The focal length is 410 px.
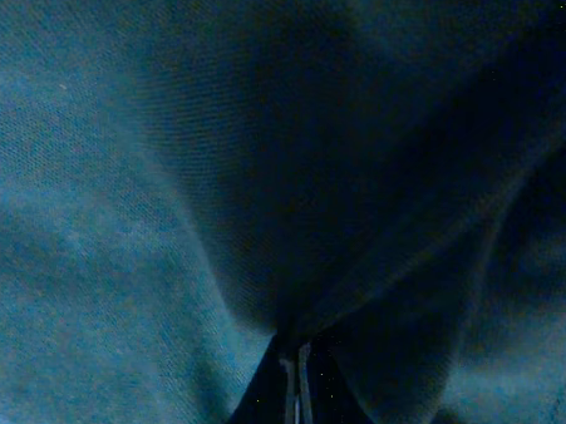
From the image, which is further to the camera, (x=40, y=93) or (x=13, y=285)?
(x=13, y=285)

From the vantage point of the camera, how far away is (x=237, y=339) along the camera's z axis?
0.365ft

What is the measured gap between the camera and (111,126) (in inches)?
3.66

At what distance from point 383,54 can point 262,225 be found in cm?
4.6

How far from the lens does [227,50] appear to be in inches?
3.19

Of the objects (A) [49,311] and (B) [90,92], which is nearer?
(B) [90,92]

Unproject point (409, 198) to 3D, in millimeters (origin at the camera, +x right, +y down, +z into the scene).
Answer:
(29, -3, 92)

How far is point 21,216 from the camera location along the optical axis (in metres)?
0.11

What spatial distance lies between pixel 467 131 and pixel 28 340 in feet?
0.44

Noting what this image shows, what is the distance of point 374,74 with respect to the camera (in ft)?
0.27

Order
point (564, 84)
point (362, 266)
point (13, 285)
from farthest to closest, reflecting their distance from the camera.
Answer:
1. point (13, 285)
2. point (362, 266)
3. point (564, 84)

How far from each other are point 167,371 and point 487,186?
10.1cm

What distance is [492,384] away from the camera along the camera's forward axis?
0.353 feet

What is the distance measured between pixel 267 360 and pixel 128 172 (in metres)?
0.06

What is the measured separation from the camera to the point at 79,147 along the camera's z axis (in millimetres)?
97

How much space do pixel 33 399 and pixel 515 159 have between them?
0.512ft

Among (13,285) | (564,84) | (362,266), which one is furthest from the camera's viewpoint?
(13,285)

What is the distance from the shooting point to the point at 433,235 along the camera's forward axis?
0.304 feet

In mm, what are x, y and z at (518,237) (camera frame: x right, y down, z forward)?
(54, 6, 92)

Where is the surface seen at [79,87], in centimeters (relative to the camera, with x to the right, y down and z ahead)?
(-4.4, -2.7, 8.9)

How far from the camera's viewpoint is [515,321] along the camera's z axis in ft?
0.32

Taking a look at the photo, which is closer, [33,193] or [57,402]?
[33,193]

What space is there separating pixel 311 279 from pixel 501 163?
50 millimetres
